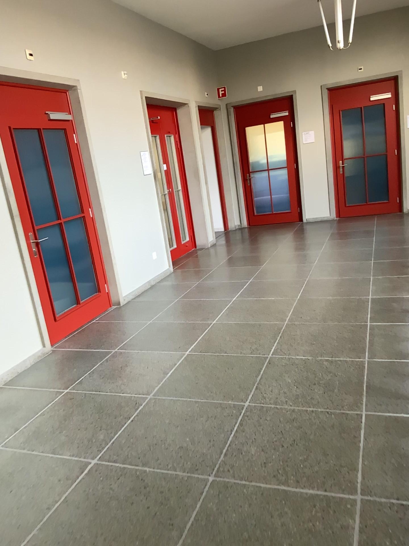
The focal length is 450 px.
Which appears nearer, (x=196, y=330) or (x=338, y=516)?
(x=338, y=516)

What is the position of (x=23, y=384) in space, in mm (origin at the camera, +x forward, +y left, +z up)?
(3553, 1421, -878)

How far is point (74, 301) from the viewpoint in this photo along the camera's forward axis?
4.77 meters

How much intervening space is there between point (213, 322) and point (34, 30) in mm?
3146

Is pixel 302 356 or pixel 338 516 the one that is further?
pixel 302 356

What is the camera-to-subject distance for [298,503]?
2.01m

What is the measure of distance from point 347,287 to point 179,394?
8.06ft

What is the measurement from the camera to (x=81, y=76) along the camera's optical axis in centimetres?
471

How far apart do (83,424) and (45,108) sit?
299 centimetres

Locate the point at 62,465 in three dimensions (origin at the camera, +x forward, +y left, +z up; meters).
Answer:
(2.49, 0.79, -1.06)

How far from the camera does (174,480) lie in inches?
88.8

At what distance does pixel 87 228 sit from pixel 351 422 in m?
3.47

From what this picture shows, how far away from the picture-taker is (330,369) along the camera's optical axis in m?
3.14

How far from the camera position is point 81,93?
15.5ft

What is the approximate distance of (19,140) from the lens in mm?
3961

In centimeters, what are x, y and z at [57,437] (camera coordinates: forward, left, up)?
(276, 90, -101)

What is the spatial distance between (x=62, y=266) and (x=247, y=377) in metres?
2.36

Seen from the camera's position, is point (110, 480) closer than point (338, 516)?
No

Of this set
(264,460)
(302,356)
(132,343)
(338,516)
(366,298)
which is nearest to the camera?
(338,516)

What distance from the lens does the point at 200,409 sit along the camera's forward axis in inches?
112

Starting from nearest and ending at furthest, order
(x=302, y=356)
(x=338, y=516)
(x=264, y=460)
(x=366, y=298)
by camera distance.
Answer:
(x=338, y=516), (x=264, y=460), (x=302, y=356), (x=366, y=298)

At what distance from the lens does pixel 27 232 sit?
3.92 m

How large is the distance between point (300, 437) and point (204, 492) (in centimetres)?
62
